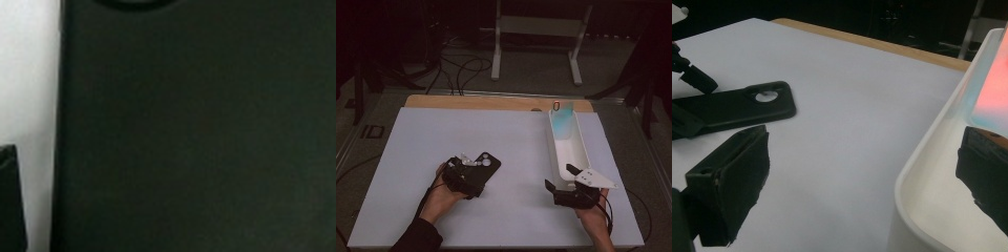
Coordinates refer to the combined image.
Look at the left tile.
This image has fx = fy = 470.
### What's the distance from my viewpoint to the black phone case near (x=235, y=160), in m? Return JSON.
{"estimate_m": 0.087}

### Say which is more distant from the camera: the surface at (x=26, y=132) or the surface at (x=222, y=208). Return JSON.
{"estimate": "surface at (x=26, y=132)"}

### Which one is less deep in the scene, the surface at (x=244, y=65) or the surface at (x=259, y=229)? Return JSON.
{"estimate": "surface at (x=259, y=229)"}

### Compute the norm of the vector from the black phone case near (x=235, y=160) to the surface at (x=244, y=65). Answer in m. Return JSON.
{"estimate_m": 0.026}

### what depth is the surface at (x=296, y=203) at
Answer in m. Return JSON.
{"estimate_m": 0.084}

